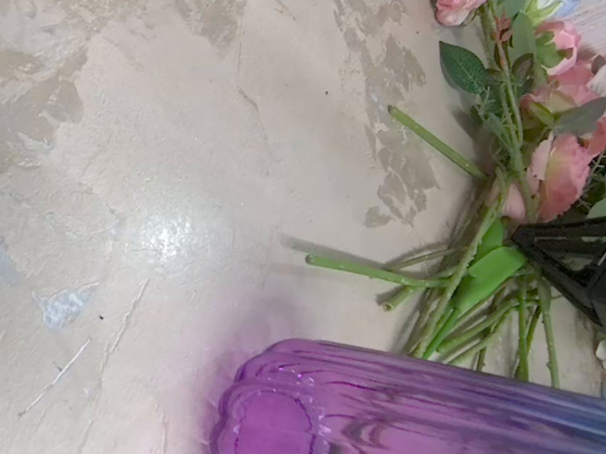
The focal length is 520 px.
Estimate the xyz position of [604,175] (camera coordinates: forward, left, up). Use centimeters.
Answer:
(64.4, -28.5, 4.9)

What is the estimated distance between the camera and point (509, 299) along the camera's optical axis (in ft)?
1.756

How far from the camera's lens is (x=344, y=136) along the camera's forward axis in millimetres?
380

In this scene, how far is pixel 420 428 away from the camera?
0.202 meters

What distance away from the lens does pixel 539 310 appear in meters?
0.571

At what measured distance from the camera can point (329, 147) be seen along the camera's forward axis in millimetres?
363

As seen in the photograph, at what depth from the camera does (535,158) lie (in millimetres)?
536

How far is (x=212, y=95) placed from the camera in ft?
0.926

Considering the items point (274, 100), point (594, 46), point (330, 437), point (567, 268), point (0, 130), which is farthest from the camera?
point (594, 46)

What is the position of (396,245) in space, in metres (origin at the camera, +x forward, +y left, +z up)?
(0.411, -0.060, -0.012)

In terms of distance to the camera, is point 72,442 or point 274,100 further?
point 274,100

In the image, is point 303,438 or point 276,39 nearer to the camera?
point 303,438

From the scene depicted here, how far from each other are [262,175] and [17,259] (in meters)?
0.156

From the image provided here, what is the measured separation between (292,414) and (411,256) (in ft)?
0.720

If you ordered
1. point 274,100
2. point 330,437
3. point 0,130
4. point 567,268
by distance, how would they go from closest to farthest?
point 0,130
point 330,437
point 274,100
point 567,268

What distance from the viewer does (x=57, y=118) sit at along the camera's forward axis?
20.2 centimetres

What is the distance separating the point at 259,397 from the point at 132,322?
0.213ft

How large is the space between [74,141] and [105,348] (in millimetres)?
85

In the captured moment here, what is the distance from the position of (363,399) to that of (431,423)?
26 millimetres

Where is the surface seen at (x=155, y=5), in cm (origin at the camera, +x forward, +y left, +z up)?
(25.9, 7.7, 10.8)

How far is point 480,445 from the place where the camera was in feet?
0.632

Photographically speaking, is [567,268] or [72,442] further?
[567,268]

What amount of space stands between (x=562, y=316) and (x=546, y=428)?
497 mm
